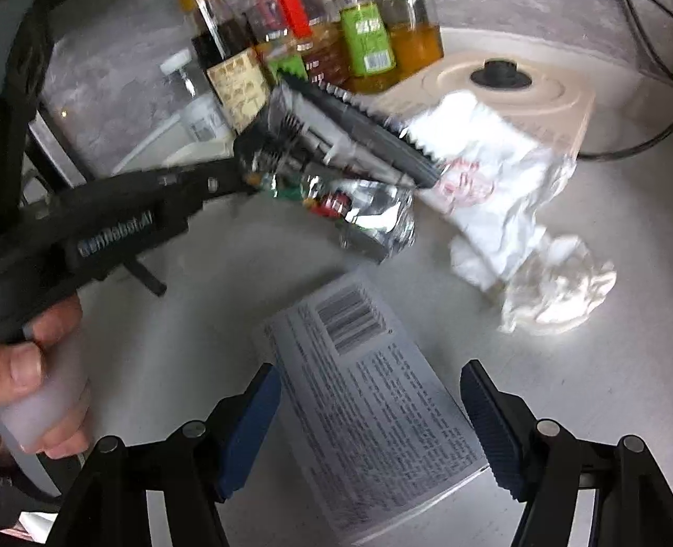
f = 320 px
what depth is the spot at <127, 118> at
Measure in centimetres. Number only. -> 31
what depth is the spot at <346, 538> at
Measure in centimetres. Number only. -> 10
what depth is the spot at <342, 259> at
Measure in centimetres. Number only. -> 19
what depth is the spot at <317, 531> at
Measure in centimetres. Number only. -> 10
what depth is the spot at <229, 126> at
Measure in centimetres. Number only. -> 35
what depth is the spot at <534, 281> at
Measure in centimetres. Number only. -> 12
